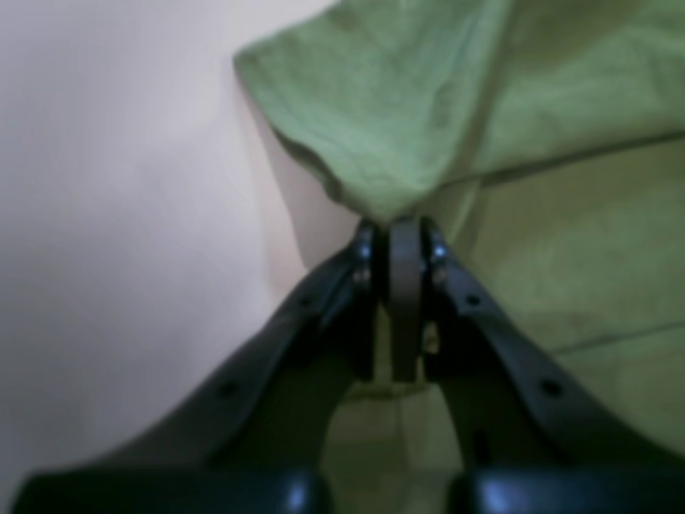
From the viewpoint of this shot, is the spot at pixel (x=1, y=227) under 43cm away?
Yes.

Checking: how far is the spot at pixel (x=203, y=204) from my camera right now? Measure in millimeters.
The camera sees the spot at pixel (x=203, y=204) at a depth of 174mm.

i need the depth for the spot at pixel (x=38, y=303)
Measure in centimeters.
The spot at pixel (x=38, y=303) is at a depth of 18.8cm.

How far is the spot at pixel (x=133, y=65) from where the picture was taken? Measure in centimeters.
The range from the camera to the spot at pixel (x=133, y=65) is 18.0cm.

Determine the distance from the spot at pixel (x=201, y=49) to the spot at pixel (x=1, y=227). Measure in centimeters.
From the spot at pixel (x=201, y=49) to the spot at pixel (x=1, y=227) it is 11.9cm.

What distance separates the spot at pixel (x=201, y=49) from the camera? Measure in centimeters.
In this image, the depth of the spot at pixel (x=201, y=49) is roughly 17.5cm.

